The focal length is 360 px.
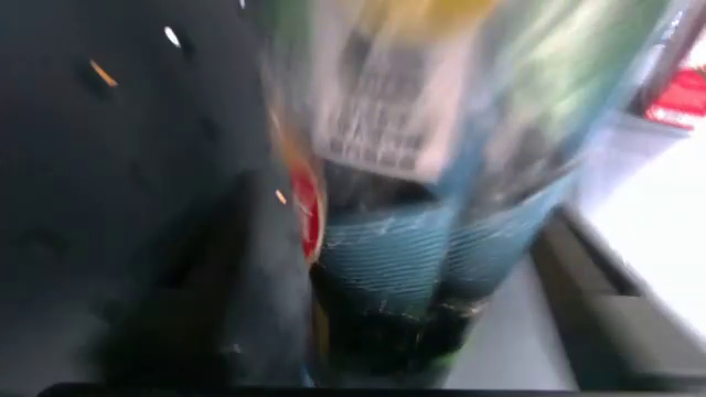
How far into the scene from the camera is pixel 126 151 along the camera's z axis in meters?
0.093

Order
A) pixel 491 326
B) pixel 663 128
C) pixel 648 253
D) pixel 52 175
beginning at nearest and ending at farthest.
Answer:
pixel 52 175 → pixel 491 326 → pixel 648 253 → pixel 663 128

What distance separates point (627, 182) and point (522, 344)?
0.701ft

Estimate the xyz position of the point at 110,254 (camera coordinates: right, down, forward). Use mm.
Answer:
(-63, 14, 93)

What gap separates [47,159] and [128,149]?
1.9 centimetres

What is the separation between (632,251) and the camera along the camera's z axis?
0.259 meters

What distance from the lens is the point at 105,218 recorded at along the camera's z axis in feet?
0.296

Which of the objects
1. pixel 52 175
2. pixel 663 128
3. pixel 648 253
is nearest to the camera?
pixel 52 175

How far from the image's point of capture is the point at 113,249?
0.093 meters

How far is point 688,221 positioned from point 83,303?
38.9 centimetres

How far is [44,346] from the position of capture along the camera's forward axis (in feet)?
0.270

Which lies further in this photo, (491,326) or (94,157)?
(491,326)

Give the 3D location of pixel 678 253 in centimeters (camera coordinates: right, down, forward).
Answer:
(23.6, 3.7, 26.0)

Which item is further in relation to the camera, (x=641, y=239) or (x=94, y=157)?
(x=641, y=239)

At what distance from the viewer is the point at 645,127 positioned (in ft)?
1.293

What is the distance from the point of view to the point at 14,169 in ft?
0.236

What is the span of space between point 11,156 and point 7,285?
0.026 metres

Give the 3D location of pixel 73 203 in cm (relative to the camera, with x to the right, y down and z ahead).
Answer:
(-6.5, 0.0, 8.3)

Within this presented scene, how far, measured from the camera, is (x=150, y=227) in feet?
0.337

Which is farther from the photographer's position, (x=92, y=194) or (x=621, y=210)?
(x=621, y=210)

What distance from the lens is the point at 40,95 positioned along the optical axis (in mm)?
74
